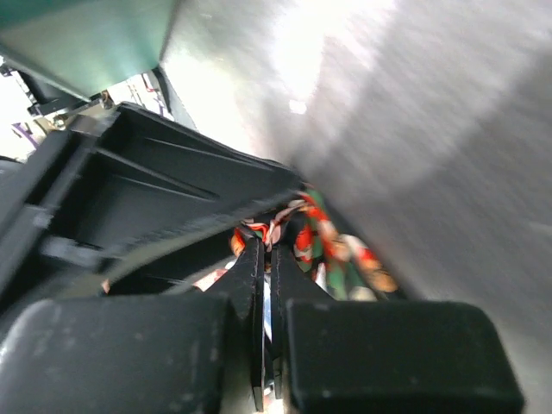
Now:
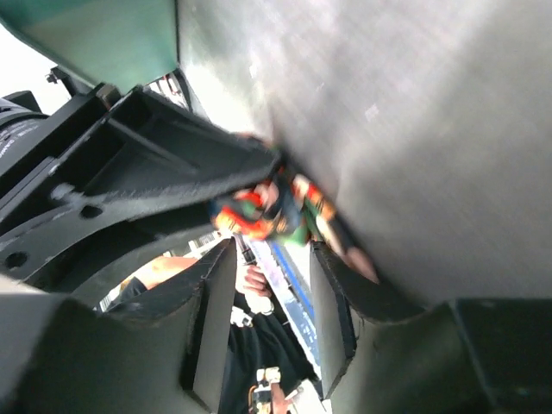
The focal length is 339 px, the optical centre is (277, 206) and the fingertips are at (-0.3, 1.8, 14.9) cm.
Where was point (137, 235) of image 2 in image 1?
[140, 281]
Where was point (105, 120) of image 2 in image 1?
[92, 151]
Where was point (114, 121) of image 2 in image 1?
[104, 150]
